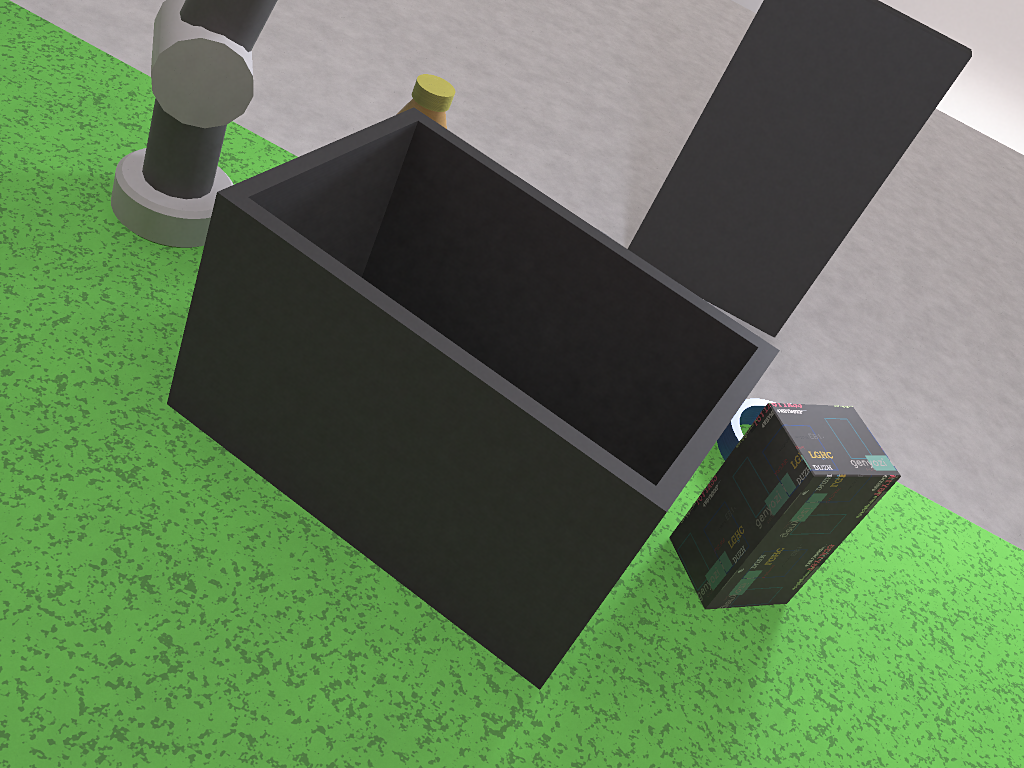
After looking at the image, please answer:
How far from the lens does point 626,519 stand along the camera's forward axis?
1.832ft

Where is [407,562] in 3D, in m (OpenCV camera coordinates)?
(-0.063, 0.108, 0.656)

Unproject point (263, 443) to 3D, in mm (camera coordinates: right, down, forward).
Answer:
(-155, 37, 672)

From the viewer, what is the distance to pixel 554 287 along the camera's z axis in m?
0.745

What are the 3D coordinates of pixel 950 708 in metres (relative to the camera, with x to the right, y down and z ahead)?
(0.311, 0.230, 0.767)

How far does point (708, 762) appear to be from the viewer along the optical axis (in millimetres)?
656

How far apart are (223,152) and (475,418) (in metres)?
0.472

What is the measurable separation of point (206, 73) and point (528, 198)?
23.2 centimetres

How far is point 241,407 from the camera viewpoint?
2.188 ft

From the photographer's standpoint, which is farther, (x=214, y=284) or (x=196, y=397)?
(x=196, y=397)

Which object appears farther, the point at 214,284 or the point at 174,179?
the point at 174,179

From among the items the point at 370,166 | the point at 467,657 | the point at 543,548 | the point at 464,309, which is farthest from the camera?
the point at 464,309

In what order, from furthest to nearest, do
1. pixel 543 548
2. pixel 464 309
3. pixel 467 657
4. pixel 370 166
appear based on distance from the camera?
pixel 464 309
pixel 370 166
pixel 467 657
pixel 543 548

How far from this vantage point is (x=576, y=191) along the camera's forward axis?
3.098 m

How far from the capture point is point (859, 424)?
2.359 feet

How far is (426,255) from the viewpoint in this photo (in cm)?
78.7

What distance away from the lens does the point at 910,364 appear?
10.144 ft

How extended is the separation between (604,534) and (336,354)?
7.08 inches

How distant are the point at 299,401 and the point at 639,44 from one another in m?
3.767

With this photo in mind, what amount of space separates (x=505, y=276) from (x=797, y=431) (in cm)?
22.7

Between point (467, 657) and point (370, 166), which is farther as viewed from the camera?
point (370, 166)

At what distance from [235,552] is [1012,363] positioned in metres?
3.199

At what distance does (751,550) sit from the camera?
70.7 centimetres
